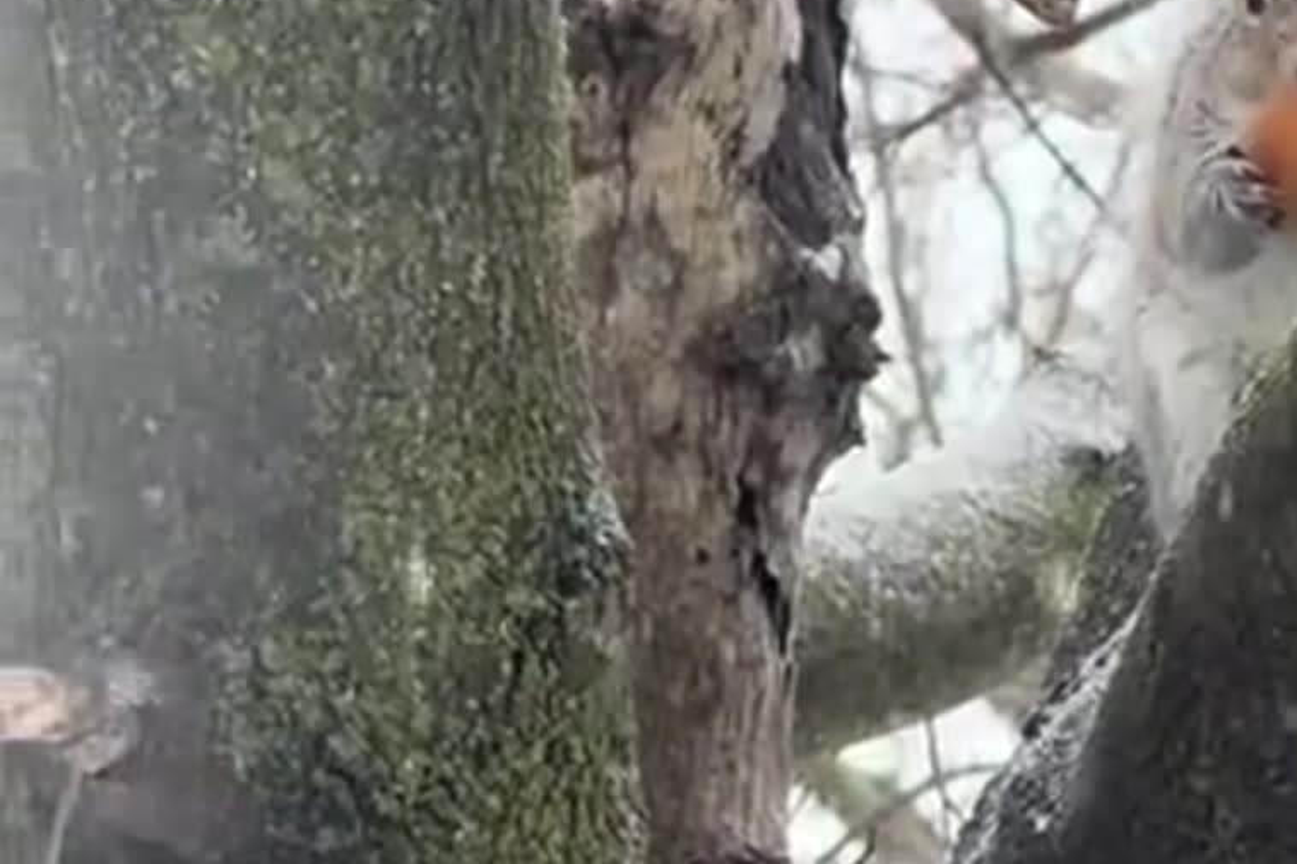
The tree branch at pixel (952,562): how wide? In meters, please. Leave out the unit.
0.10
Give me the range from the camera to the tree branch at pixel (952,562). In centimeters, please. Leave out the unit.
212
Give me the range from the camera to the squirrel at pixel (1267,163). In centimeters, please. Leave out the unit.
175
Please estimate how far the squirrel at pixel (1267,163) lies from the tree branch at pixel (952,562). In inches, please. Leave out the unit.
16
